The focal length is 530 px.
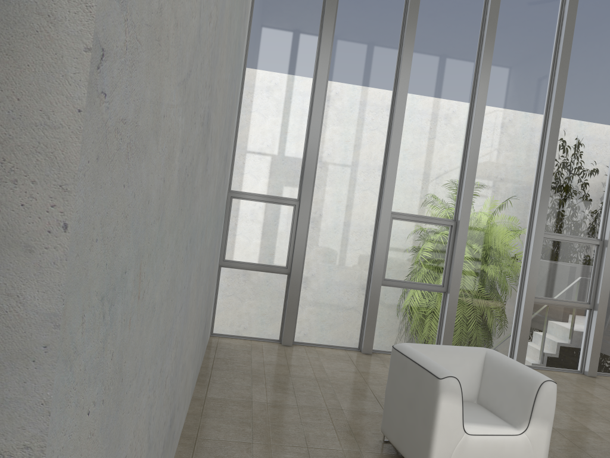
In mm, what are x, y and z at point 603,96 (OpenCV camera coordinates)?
(3508, -1553, 6216)

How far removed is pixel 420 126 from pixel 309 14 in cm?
175

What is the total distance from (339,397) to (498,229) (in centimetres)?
297

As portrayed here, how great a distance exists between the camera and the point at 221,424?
3613mm

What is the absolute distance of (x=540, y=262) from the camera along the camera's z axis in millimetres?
6243

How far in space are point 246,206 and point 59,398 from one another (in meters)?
5.08

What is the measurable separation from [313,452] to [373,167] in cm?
344

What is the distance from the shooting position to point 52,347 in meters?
0.77

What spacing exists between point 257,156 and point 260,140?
18 centimetres

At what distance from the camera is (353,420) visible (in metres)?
3.98

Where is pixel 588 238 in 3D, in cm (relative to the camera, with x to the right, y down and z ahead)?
(337, 12, 629)

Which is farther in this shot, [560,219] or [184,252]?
[560,219]

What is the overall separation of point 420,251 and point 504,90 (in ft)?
6.86

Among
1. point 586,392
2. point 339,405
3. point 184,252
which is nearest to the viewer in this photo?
point 184,252

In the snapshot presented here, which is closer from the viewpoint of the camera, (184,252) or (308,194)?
(184,252)

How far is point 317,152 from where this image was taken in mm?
5786

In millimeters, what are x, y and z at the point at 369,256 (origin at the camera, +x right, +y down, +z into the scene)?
(737, 309, 6025)

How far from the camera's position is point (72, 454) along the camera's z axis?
3.00 feet

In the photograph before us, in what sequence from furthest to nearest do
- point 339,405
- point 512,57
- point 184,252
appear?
point 512,57 → point 339,405 → point 184,252

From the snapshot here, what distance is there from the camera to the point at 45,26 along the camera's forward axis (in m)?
0.74

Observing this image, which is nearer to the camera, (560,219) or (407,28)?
(407,28)

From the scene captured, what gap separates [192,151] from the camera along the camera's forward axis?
2.10m

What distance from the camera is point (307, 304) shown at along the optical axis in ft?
19.6
